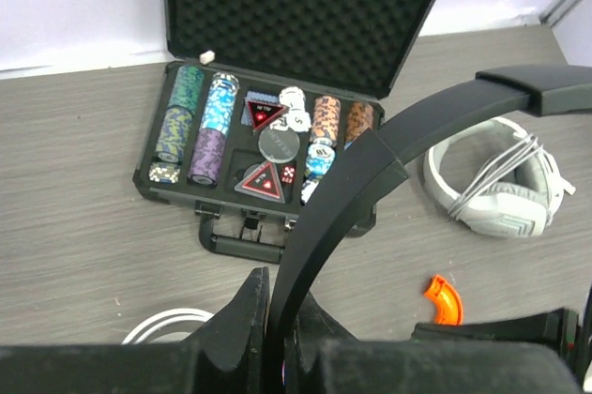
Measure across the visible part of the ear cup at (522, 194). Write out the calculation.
Physical size ≈ 8.2 cm
Endpoints: (489, 187), (547, 200)
Size in the image = √((547 - 489)² + (200 - 187)²) = 59 px
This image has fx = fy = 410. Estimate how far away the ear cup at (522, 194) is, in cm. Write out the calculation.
Depth = focal length × physical size / size in the image = 410 × 8.2 / 59 = 57.0 cm
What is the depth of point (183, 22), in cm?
56.4
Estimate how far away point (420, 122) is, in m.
0.080
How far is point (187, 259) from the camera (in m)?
0.564
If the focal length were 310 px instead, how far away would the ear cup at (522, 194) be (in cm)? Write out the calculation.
Depth = focal length × physical size / size in the image = 310 × 8.2 / 59 = 43.1 cm
